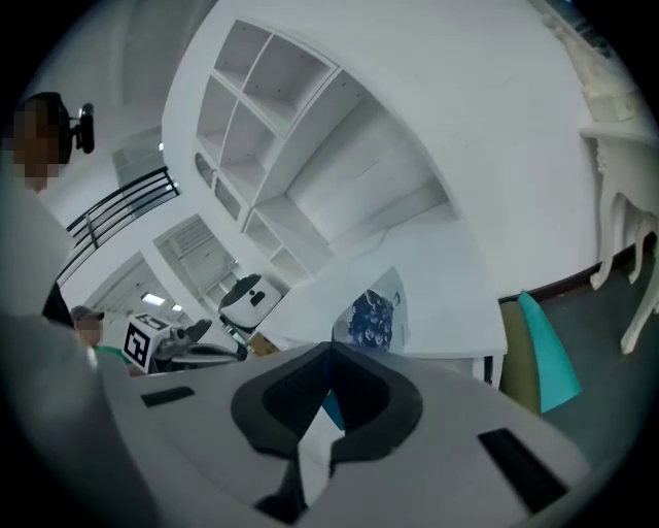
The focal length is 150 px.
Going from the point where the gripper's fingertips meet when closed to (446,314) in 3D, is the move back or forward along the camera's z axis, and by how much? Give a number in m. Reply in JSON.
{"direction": "forward", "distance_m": 0.082}

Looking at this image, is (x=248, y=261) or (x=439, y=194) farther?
(x=248, y=261)

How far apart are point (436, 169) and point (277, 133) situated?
1.678 ft

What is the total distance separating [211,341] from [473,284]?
1.48 m

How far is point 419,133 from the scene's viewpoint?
279 mm

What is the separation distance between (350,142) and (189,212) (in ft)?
8.14

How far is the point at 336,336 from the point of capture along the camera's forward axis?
0.371ft

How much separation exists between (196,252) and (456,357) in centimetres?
408.7

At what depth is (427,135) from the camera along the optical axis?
0.27 m

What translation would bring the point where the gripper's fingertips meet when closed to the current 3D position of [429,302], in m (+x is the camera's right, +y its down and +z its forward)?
(0.172, 0.009, 0.121)

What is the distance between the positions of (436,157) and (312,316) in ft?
1.87

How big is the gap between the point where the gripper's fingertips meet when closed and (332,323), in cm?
28.9

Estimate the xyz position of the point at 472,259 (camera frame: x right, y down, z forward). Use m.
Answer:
(0.259, -0.010, 0.225)

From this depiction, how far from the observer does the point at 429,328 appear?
0.19m

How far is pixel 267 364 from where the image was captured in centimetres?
7.1

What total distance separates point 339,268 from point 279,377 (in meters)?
0.64

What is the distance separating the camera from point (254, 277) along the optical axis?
4.854 feet

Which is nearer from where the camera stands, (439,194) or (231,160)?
(439,194)

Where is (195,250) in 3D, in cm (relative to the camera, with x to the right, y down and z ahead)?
(-286.0, -31.6, 268.3)

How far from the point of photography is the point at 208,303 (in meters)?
4.91

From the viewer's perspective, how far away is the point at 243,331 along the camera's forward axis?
4.274 feet

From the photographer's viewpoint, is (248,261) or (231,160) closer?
(231,160)

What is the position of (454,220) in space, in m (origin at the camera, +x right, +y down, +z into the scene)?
(0.351, -0.126, 0.361)

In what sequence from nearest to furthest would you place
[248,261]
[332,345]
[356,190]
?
[332,345] → [356,190] → [248,261]

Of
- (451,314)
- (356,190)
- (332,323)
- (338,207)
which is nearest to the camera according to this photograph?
(451,314)

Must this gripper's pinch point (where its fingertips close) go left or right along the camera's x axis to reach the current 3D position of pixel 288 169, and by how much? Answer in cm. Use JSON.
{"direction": "left", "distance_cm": 18.5}

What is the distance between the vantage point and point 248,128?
0.56 metres
